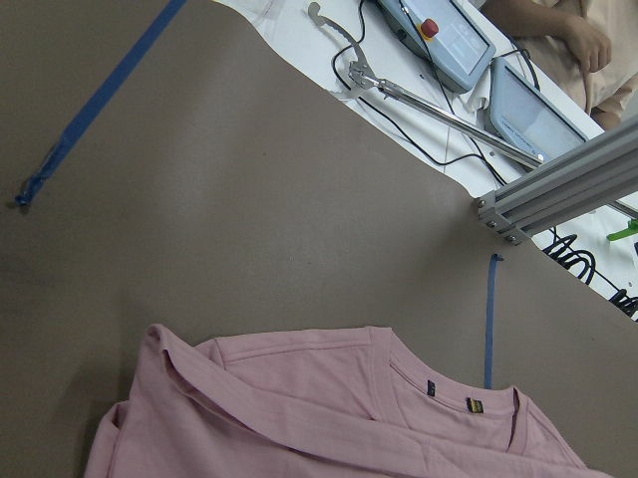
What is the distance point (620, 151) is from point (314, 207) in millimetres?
274

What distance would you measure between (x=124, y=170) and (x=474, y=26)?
2.680ft

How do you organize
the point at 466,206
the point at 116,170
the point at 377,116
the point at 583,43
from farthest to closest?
the point at 583,43 → the point at 377,116 → the point at 466,206 → the point at 116,170

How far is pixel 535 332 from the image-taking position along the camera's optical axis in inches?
19.92

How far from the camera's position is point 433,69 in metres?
0.789

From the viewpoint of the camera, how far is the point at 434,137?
735mm

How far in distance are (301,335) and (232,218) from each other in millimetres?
100

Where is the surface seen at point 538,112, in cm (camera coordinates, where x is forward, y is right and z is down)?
(92.7, 43.9, -26.0)

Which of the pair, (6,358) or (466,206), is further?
(466,206)

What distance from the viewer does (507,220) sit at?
19.94 inches

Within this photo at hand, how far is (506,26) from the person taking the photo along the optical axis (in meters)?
1.301

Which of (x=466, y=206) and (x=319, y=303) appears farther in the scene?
(x=466, y=206)

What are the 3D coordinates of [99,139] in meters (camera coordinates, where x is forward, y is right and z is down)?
(0.309, -0.147, -0.068)

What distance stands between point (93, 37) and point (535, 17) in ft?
4.097

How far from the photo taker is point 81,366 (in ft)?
0.832

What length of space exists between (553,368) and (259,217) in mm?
366

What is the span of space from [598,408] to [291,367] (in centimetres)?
39.9

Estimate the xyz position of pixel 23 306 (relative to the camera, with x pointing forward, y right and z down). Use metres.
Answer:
(0.249, -0.159, 0.035)

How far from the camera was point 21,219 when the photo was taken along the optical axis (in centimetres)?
26.4

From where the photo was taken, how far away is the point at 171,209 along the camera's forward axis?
12.57 inches

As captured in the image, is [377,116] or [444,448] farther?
[377,116]

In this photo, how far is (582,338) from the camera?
55.6cm

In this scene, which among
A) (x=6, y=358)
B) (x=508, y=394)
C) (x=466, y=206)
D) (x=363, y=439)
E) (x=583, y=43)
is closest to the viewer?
(x=6, y=358)
